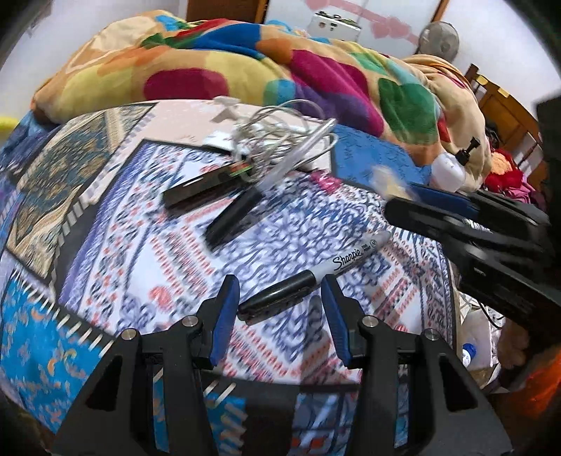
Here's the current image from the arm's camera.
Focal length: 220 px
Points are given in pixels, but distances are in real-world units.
range point 161,93 to point 154,259	26 cm
estimated depth of point 221,198	16 cm
patterned bedspread pixel	115,245
distance from camera to the marker at 308,277	13 cm
